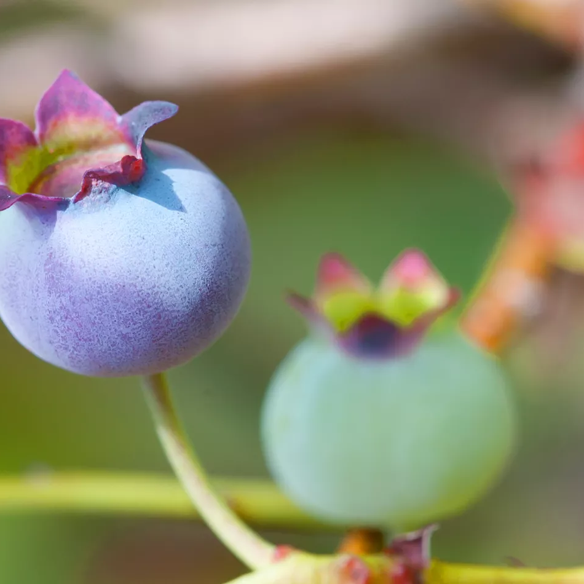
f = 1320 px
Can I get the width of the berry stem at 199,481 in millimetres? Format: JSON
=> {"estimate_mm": 1}
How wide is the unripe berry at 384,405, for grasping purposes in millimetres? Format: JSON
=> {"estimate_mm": 13}
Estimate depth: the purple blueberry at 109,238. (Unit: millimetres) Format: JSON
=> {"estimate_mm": 56}
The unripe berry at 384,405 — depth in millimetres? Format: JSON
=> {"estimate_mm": 70}
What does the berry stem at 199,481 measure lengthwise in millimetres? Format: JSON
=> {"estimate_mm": 11}
